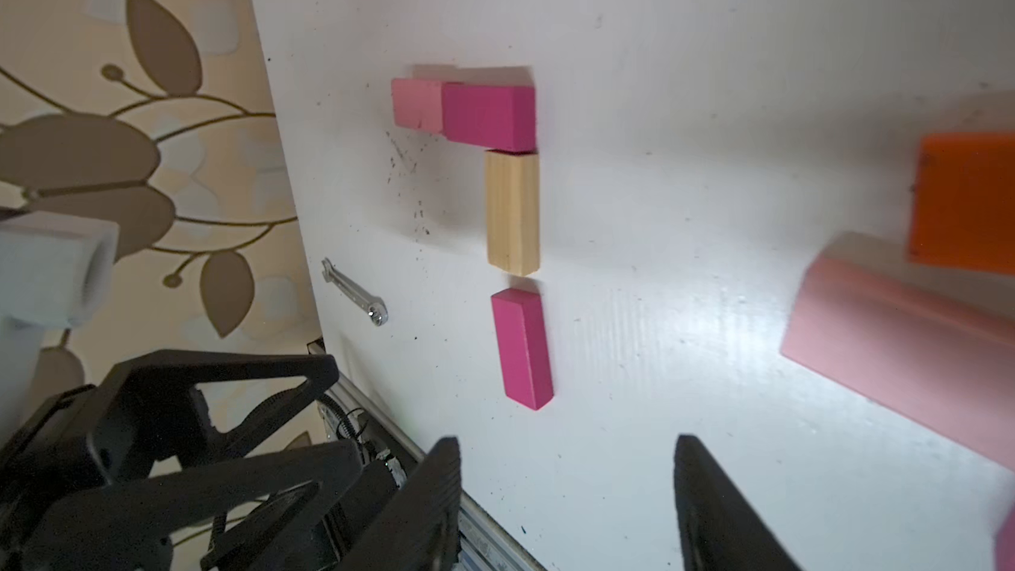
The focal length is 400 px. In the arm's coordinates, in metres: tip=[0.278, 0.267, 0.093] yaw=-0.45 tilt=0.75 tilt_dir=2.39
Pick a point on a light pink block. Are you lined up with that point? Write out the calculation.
Light pink block: pixel (1002, 385)
Where the gripper would land if lowered straight down: (712, 330)
Error right in the image ≈ 0.073 m
Error up in the image ≈ 0.017 m (measured parallel to the ground, though from here the point appears below the landing spot)
Image right, in the arm's axes = (cos(yaw), sin(yaw)) = (cos(-0.45), sin(-0.45)) = (0.900, -0.435)
Image up, in the arm's axes = (-sin(yaw), cos(yaw)) = (0.435, 0.900)
Move = error right × image right + error up × image up = 0.073 × (0.900, -0.435) + 0.017 × (0.435, 0.900) = (0.073, -0.016) m
Target = tip + move = (0.278, 0.267) + (0.073, -0.016) = (0.351, 0.251) m
Distance to move = √(0.073² + (-0.016)²) = 0.075 m
Lined up (within 0.02 m)? 0.075 ≥ 0.02, so no
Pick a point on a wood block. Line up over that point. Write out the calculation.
Wood block: pixel (512, 170)
Where the gripper would land if lowered straight down: (712, 330)
Error right in the image ≈ -0.100 m
Error up in the image ≈ 0.050 m
Image right, in the arm's axes = (cos(yaw), sin(yaw)) = (cos(-0.45), sin(-0.45)) = (0.900, -0.435)
Image up, in the arm's axes = (-sin(yaw), cos(yaw)) = (0.435, 0.900)
Move = error right × image right + error up × image up = -0.100 × (0.900, -0.435) + 0.050 × (0.435, 0.900) = (-0.068, 0.089) m
Target = tip + move = (0.278, 0.267) + (-0.068, 0.089) = (0.210, 0.356) m
Distance to move = √((-0.068)² + 0.089²) = 0.112 m
Already lined up (within 0.02 m)? 0.112 ≥ 0.02, so no
